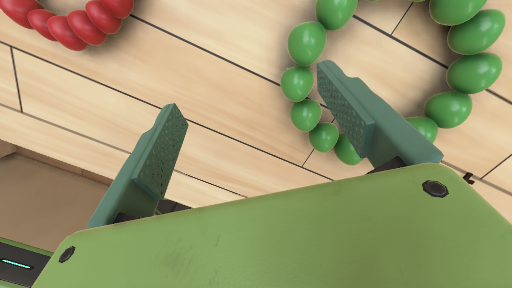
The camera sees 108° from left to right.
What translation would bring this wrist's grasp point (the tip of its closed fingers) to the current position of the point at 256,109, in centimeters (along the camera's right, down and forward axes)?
(0.8, -0.9, 9.7)

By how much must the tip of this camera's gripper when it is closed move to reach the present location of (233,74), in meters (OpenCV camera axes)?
(-0.019, -0.046, 0.080)

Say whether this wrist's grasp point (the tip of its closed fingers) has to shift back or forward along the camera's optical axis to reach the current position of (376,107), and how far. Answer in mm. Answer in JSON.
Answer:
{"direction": "back", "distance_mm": 61}

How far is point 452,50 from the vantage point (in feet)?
0.644

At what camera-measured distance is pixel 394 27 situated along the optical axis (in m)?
0.191

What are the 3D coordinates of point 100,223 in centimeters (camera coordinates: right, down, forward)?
(-6.1, 3.1, 7.4)

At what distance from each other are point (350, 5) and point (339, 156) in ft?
0.496

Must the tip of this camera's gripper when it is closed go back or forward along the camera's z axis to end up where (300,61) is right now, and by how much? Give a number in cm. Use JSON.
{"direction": "forward", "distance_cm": 4.2}

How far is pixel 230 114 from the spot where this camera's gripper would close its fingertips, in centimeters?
10.6

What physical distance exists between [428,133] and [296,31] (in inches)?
6.82

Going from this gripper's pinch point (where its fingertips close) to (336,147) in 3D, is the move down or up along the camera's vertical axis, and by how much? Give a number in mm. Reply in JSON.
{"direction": "down", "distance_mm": 39}

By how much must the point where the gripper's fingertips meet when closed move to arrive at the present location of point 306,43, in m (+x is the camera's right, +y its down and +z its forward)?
(0.052, -0.055, 0.027)

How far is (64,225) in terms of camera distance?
3.416 feet

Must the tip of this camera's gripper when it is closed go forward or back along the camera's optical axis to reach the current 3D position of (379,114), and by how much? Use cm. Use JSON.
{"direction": "back", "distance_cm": 6.5}

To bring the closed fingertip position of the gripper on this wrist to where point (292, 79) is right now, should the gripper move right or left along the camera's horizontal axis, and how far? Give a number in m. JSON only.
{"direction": "right", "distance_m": 0.044}

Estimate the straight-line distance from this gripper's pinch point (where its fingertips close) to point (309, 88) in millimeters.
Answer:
86

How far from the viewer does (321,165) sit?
0.887ft

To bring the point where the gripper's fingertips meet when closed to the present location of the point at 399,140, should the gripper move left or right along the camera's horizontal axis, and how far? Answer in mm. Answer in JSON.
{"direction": "right", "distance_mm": 57}

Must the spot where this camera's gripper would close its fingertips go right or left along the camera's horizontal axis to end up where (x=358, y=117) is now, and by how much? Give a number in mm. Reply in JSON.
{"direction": "right", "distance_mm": 52}

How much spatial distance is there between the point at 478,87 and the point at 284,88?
0.183 m
